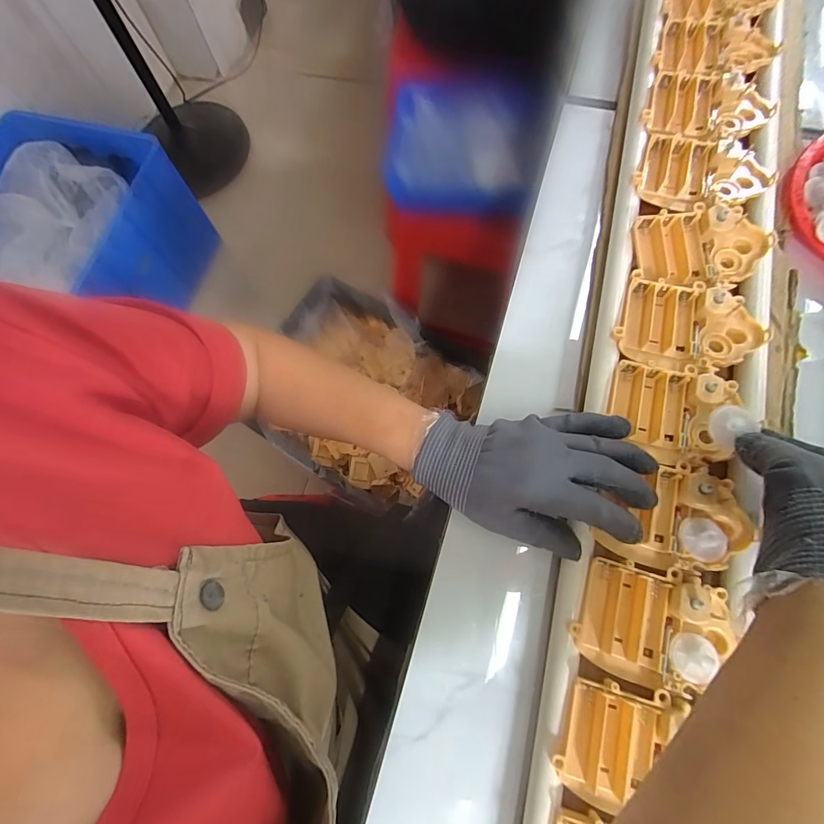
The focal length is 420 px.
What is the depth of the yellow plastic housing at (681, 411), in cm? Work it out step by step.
Edges: (611, 382), (739, 402)
True size: about 9.4 cm
Size in the image = sqrt((739 - 611)^2 + (402 - 382)^2) = 130 px
Distance = focal length * true size / size in the image = 420 * 9.4 / 130 = 30.4 cm
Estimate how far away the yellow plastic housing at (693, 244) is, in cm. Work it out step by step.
Edges: (632, 242), (772, 242)
True size: about 11.2 cm
Size in the image = 772 - 632 = 140 px
Distance = focal length * true size / size in the image = 420 * 11.2 / 140 = 33.6 cm
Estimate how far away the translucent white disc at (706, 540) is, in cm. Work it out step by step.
Edges: (678, 541), (728, 541)
True size: about 3.4 cm
Size in the image = 728 - 678 = 50 px
Distance = focal length * true size / size in the image = 420 * 3.4 / 50 = 28.6 cm
